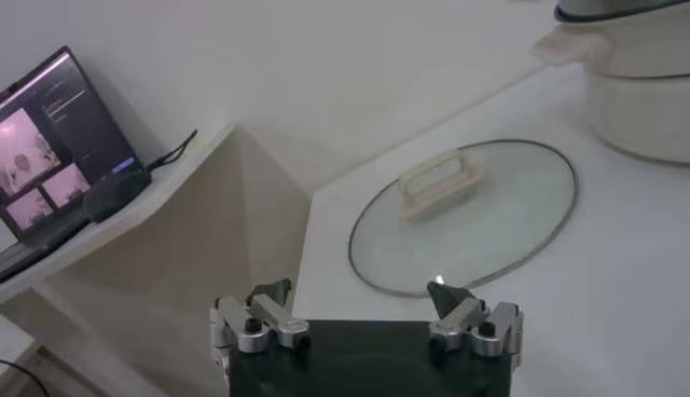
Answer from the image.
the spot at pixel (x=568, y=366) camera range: 23.7 centimetres.
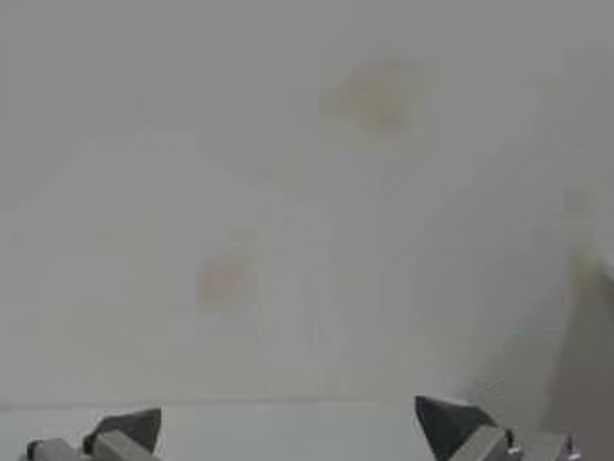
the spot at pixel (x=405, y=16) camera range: 60.2 centimetres.
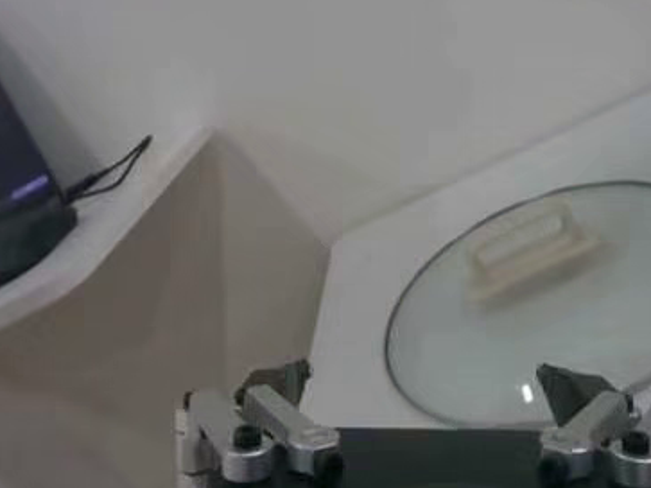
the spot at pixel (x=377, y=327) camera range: 53.8 centimetres.
